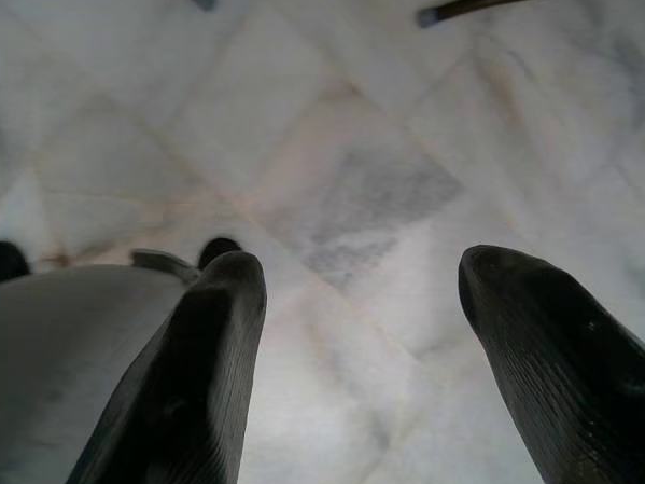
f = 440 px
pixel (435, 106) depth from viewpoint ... 66.0 centimeters
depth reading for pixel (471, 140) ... 67.1 centimeters
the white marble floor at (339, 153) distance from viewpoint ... 64.8 centimeters
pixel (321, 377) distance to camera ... 65.9 centimeters
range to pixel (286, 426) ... 65.6 centimeters
